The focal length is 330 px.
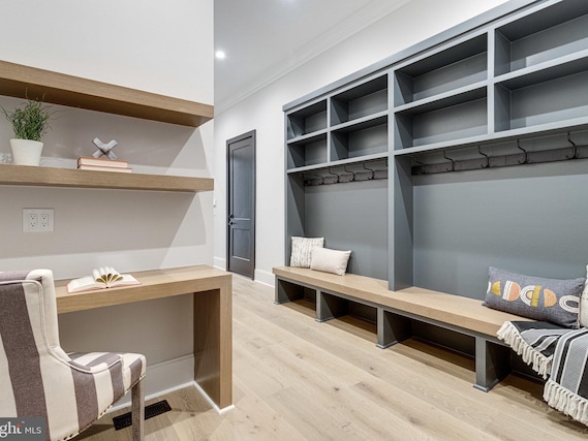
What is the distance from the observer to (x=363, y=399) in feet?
6.42

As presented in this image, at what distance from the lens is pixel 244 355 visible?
8.46ft

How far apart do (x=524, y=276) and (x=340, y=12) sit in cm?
304

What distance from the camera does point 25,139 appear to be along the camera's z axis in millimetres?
1584

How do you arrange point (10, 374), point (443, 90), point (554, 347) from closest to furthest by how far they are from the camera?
point (10, 374) → point (554, 347) → point (443, 90)

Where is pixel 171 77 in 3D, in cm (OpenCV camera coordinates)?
(-79, -93, 216)

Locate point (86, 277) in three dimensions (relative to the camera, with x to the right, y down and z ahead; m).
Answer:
(-1.12, 0.31, 1.81)

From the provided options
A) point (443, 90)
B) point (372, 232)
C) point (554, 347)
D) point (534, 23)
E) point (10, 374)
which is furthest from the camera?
point (372, 232)

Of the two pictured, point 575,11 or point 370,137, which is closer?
point 575,11

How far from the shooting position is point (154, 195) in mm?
2114

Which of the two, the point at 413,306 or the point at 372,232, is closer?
the point at 413,306

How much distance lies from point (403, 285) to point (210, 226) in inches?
66.6

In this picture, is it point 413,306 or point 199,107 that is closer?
point 199,107

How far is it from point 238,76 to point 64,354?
4.80 meters

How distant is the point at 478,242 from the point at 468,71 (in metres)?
1.34

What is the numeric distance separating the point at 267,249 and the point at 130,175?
3.23 meters

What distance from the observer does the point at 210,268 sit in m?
2.19

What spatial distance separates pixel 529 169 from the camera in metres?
2.22

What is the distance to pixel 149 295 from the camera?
5.44ft

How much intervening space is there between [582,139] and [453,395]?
5.82ft

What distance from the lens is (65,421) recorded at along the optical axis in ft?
3.78

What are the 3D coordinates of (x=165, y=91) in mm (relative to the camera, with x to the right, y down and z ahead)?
(-823, -833, 2145)

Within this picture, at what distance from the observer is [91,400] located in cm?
120
